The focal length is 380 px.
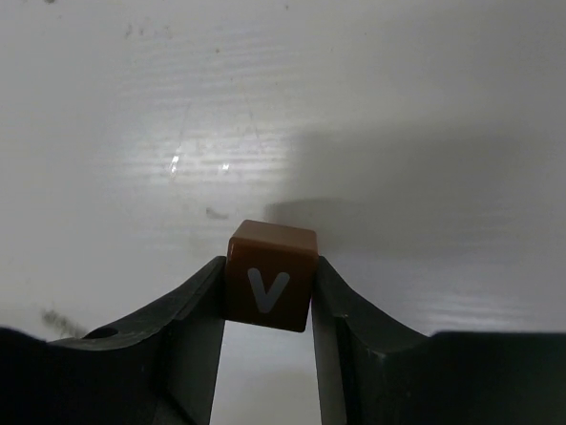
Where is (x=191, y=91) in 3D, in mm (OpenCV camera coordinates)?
(-39, -51, 158)

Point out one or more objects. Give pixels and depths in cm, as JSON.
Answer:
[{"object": "reddish-brown cube", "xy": [270, 276], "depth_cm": 12.8}]

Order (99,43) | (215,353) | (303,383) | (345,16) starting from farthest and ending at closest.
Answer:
(303,383)
(99,43)
(345,16)
(215,353)

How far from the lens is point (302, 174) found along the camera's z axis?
0.158 m

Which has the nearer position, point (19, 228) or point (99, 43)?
point (99, 43)

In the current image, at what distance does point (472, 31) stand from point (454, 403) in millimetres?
141

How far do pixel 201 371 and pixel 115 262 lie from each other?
108 millimetres

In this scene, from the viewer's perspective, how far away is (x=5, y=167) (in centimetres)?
18.4

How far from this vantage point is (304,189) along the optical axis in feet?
0.523

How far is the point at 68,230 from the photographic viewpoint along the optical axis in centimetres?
18.7

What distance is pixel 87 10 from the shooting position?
0.157m

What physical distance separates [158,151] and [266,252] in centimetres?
7.7

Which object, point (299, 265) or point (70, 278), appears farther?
point (70, 278)

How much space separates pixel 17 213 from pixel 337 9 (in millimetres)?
181

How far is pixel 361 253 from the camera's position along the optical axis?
162mm

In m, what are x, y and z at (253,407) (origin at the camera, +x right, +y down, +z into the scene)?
(-0.015, 0.101, 0.193)

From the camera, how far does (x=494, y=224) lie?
14.8cm

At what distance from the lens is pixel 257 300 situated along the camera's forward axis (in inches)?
5.12
